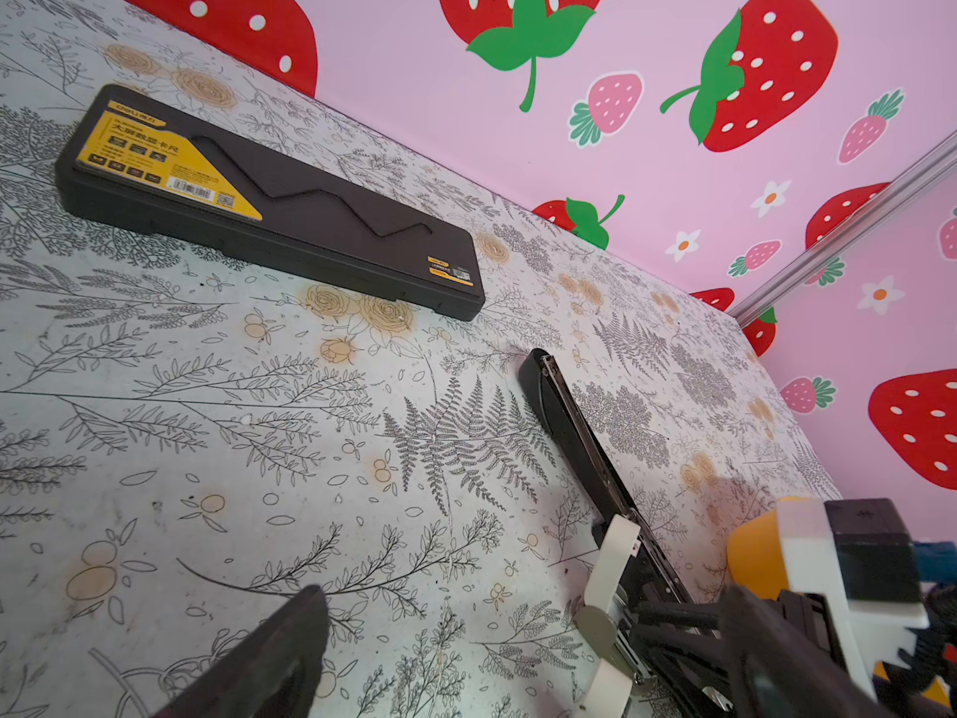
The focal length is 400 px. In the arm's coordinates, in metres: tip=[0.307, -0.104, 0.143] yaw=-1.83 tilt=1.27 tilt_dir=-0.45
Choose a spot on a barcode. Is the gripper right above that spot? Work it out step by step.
Barcode: pixel (179, 185)
Where the gripper would land: (363, 691)
Offset right in the picture: about -0.169 m
Offset up in the picture: about 0.207 m
Picture right, in the arm's axes = (cos(yaw), sin(yaw)) = (cos(-1.83), sin(-1.83)) = (-0.256, -0.967)
Picture up, in the arm's axes = (-sin(yaw), cos(yaw)) = (0.967, -0.256)
Move = offset right * picture right + offset up * picture up = -0.169 * (-0.256, -0.967) + 0.207 * (0.967, -0.256) = (0.243, 0.110) m
Target = tip + move = (0.307, -0.104) + (0.243, 0.110) = (0.550, 0.006) m
Length of the move = sqrt(0.243^2 + 0.110^2) = 0.267 m
Lined up (within 0.02 m)? 0.267 >= 0.02, so no
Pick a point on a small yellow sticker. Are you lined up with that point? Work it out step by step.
Small yellow sticker: pixel (131, 151)
Where the gripper would land: (363, 691)
Offset right in the picture: about -0.196 m
Offset up in the picture: about 0.215 m
Picture right, in the arm's axes = (cos(yaw), sin(yaw)) = (cos(-1.83), sin(-1.83)) = (-0.256, -0.967)
Picture up, in the arm's axes = (-sin(yaw), cos(yaw)) = (0.967, -0.256)
Move = offset right * picture right + offset up * picture up = -0.196 * (-0.256, -0.967) + 0.215 * (0.967, -0.256) = (0.258, 0.134) m
Target = tip + move = (0.307, -0.104) + (0.258, 0.134) = (0.565, 0.030) m
Length of the move = sqrt(0.258^2 + 0.134^2) = 0.291 m
Lined up (within 0.02 m)? 0.291 >= 0.02, so no
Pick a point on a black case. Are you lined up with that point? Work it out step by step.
Black case: pixel (338, 235)
Where the gripper would land: (363, 691)
Offset right in the picture: about -0.089 m
Offset up in the picture: about 0.235 m
Picture right, in the arm's axes = (cos(yaw), sin(yaw)) = (cos(-1.83), sin(-1.83)) = (-0.256, -0.967)
Picture up, in the arm's axes = (-sin(yaw), cos(yaw)) = (0.967, -0.256)
Move = offset right * picture right + offset up * picture up = -0.089 * (-0.256, -0.967) + 0.235 * (0.967, -0.256) = (0.250, 0.026) m
Target = tip + move = (0.307, -0.104) + (0.250, 0.026) = (0.557, -0.078) m
Length of the move = sqrt(0.250^2 + 0.026^2) = 0.251 m
Lined up (within 0.02 m)? 0.251 >= 0.02, so no
